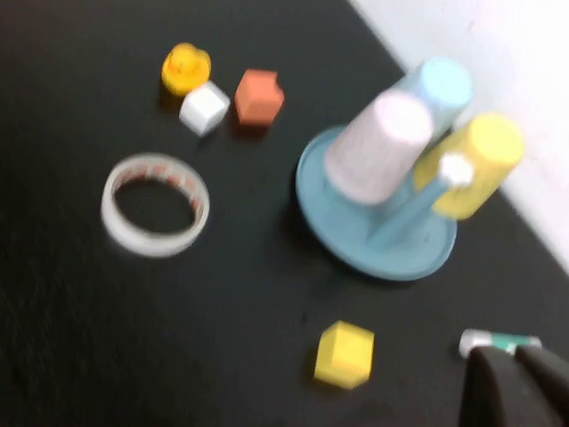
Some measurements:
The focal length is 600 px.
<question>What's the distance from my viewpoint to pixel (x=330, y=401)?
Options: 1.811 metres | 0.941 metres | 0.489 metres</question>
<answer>0.489 metres</answer>
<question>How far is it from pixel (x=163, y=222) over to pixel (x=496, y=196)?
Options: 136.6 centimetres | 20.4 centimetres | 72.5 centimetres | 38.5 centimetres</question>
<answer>38.5 centimetres</answer>
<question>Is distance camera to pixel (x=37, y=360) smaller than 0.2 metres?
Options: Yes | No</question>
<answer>No</answer>
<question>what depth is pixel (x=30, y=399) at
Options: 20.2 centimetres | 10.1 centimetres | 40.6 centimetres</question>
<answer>40.6 centimetres</answer>
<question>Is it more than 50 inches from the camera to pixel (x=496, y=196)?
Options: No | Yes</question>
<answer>No</answer>
